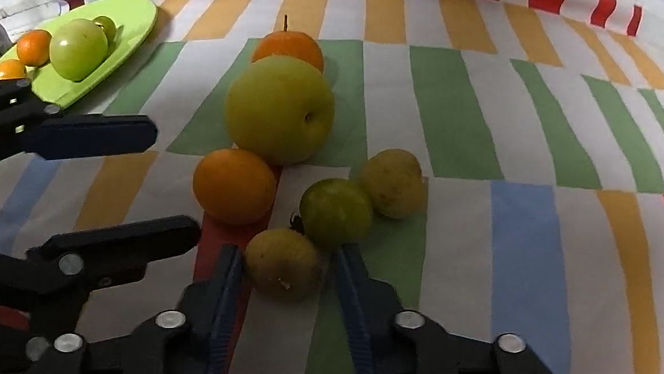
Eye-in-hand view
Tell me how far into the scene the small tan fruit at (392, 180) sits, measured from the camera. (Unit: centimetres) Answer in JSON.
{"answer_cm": 13.0}

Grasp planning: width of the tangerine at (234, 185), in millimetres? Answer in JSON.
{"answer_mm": 35}

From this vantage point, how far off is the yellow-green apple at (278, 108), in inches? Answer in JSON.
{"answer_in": 5.4}

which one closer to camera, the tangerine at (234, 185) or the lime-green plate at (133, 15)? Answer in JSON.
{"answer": "tangerine"}

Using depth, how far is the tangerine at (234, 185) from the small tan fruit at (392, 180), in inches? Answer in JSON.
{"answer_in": 2.4}

